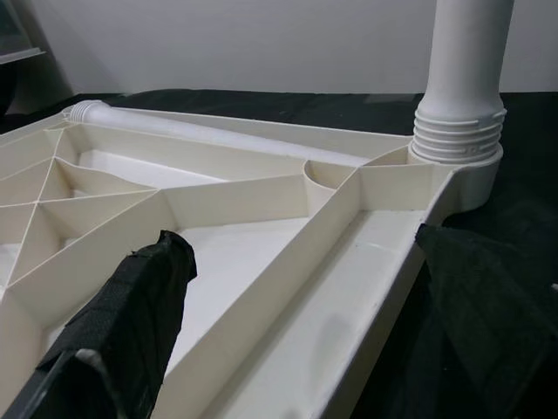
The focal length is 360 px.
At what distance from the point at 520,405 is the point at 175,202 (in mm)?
252

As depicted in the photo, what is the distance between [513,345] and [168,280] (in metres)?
0.072

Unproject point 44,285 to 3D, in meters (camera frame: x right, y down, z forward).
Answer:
(-0.141, 0.045, 0.211)

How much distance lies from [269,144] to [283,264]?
0.158m

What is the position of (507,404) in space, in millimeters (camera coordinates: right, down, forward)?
(41, 36, 66)

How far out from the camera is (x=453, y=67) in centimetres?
22.0

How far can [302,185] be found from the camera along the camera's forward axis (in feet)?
0.881

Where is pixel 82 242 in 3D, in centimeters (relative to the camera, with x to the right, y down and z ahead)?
(-12.8, 2.1, 22.8)

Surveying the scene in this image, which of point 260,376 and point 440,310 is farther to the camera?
point 260,376

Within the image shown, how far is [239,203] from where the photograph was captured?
281 mm

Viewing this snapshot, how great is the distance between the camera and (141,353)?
7.0 centimetres

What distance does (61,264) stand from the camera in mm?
218

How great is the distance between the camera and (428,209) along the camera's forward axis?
0.199m

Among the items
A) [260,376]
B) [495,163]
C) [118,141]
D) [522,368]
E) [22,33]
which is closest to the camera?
[522,368]

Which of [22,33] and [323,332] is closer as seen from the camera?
[323,332]

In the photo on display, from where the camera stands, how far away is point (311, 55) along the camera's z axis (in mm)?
535

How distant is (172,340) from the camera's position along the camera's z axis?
8.5 cm

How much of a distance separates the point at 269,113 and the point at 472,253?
17.78 inches

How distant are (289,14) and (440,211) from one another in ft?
1.379

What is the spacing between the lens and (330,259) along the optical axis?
0.227m

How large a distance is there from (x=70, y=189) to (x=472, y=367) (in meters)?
0.377

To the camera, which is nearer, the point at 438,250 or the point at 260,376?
the point at 438,250

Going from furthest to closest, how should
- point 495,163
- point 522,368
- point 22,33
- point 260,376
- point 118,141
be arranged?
point 22,33 > point 118,141 > point 495,163 > point 260,376 > point 522,368
